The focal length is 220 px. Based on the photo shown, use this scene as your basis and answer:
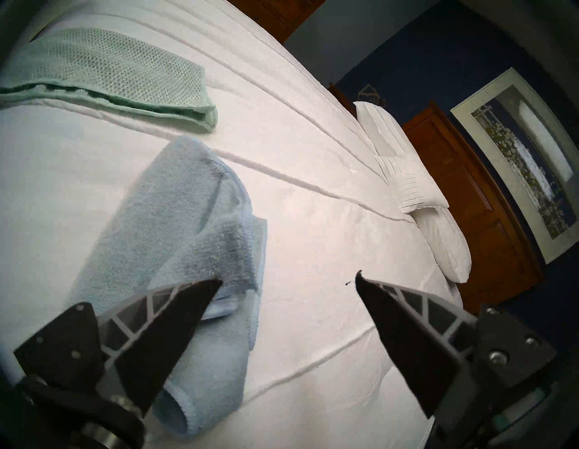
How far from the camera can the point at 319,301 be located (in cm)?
22.1

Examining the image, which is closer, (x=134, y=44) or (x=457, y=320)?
(x=457, y=320)

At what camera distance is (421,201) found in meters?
0.974

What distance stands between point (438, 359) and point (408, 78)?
264.7cm

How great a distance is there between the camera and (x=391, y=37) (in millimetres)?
2123

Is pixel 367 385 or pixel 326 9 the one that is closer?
pixel 367 385

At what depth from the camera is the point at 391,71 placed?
208.7 cm

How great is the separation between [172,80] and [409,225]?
879mm

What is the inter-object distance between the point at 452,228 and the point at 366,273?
1008 mm

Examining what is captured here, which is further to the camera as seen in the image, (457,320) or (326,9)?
(326,9)

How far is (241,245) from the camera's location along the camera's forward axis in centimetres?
13.0

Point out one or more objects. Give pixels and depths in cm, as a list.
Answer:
- mint green waffle-weave hand towel (109, 69): 16.5 cm
- light blue plush hand towel (175, 219): 13.5 cm

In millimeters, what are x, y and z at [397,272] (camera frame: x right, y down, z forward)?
(232, 111, 445)

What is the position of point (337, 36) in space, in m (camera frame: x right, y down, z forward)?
(0.524, -1.877, 2.009)

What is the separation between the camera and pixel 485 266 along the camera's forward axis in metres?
1.297

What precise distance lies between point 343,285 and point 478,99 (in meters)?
2.238

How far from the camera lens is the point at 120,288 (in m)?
0.100

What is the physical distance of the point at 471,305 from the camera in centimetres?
130.9
